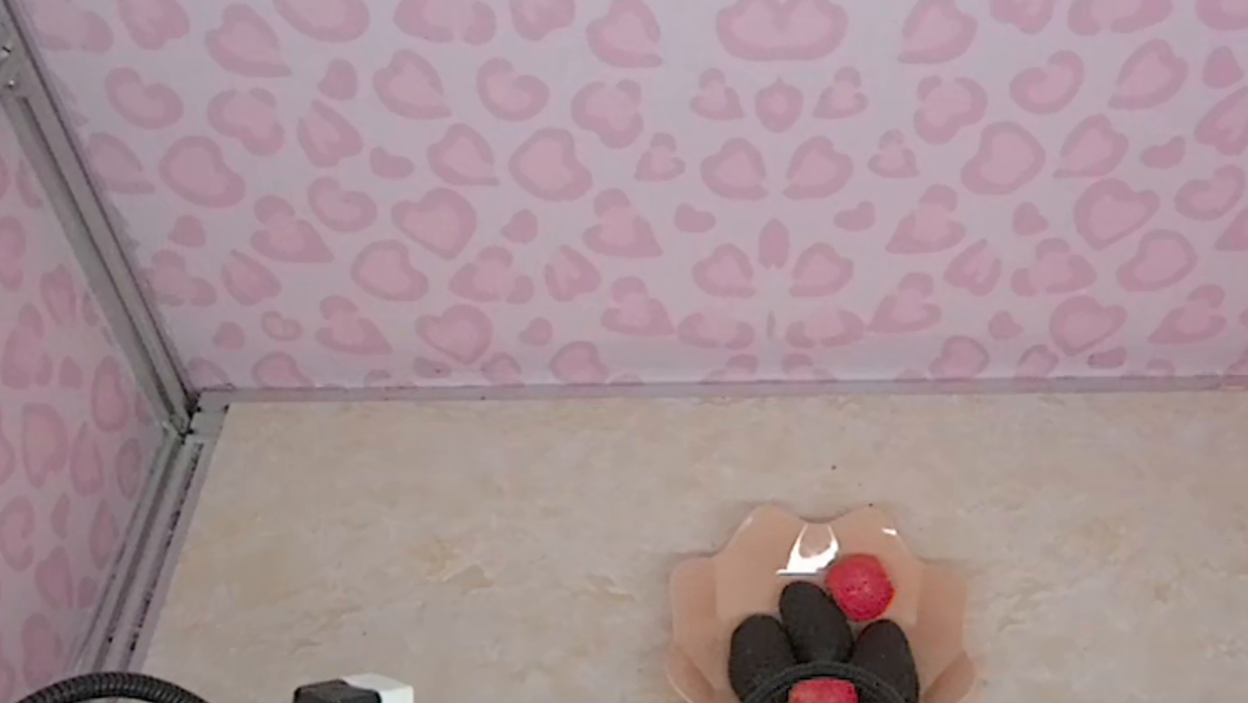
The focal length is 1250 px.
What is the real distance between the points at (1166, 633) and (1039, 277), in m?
0.35
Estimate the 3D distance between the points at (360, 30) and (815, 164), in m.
0.39
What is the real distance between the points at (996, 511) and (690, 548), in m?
0.28
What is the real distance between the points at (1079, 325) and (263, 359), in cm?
80.3
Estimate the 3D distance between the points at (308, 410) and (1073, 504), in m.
0.74
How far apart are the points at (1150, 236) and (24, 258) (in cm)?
96.9
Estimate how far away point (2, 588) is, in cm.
99.7
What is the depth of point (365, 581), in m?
1.10
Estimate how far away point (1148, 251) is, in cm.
114.9
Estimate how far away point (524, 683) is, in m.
1.02
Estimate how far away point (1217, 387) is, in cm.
124.9
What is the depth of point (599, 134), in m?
1.06
